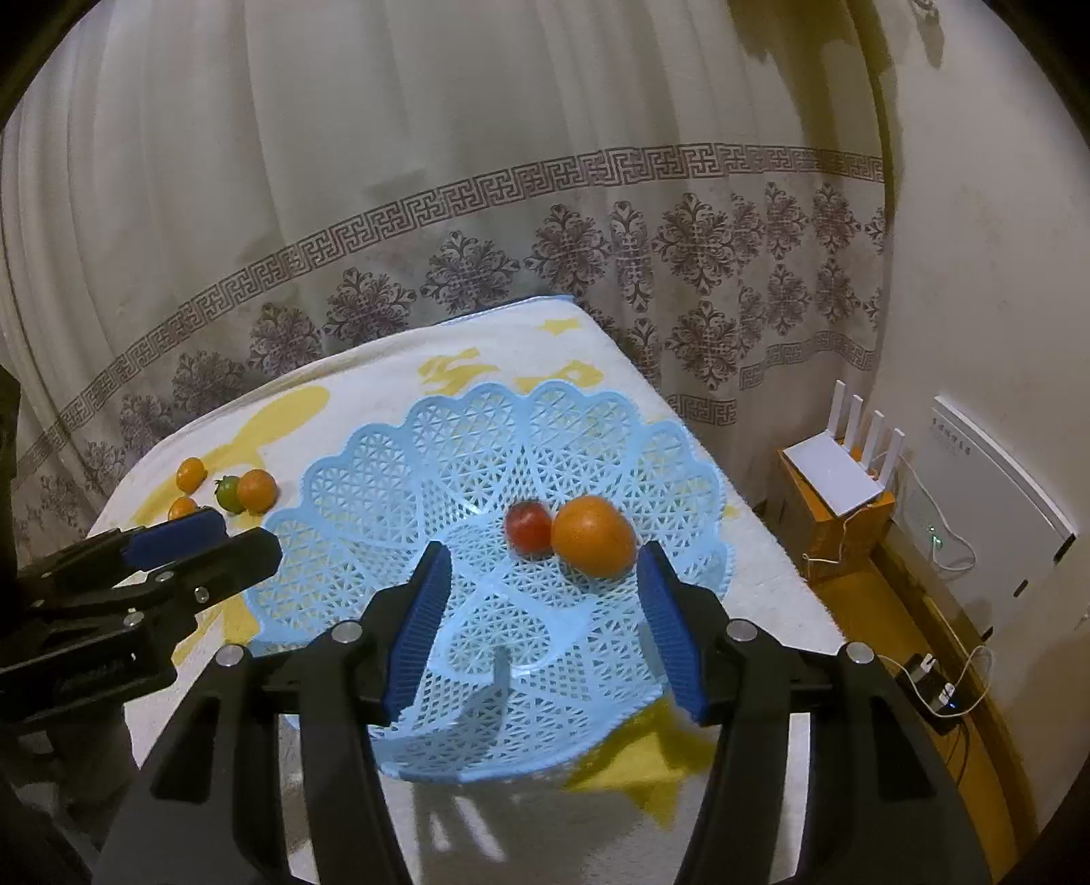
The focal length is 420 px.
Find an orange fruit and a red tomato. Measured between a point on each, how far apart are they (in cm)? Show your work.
Orange fruit: at (592, 536), depth ≈ 17.3 cm
Red tomato: at (528, 523), depth ≈ 20.0 cm
Gap across the image ≈ 2.8 cm
Depth gap = 20.0 - 17.3 = 2.7 cm
Total distance = sqrt(gap across the image^2 + depth gap^2) = sqrt(2.8^2 + 2.7^2) = 3.9 cm
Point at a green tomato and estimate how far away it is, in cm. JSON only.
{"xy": [225, 487], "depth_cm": 30.5}
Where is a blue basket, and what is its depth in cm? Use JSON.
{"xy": [535, 665], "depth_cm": 16.2}
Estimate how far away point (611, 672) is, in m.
0.137
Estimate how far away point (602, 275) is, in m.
0.588
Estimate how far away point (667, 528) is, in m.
0.180
